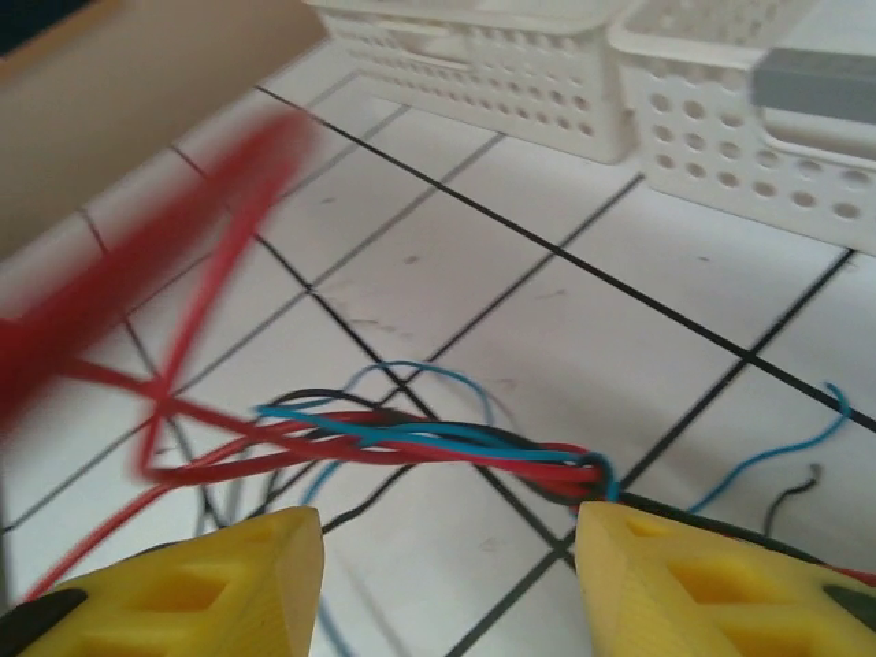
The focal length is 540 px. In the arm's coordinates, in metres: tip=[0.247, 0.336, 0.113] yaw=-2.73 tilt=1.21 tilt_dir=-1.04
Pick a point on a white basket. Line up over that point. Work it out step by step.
White basket: at (524, 69)
Spot straight below the gripper: (553, 652)
Offset right in the image ≈ 0.033 m (as if seen from straight overhead; perspective puts the point's pixel left of the landing spot)
Offset up in the image ≈ 0.244 m
Image right, in the arm's axes = (cos(yaw), sin(yaw)) = (cos(-2.73), sin(-2.73)) = (-0.916, -0.400)
Image up, in the arm's axes = (-sin(yaw), cos(yaw)) = (0.400, -0.916)
Move = offset right × image right + offset up × image up = 0.033 × (-0.916, -0.400) + 0.244 × (0.400, -0.916) = (0.067, -0.237) m
New position = tip + move = (0.247, 0.336) + (0.067, -0.237) = (0.314, 0.099) m
Distance to move = √(0.067² + (-0.237)²) = 0.246 m
Lined up to begin with (within 0.02 m)? 0.246 ≥ 0.02, so no
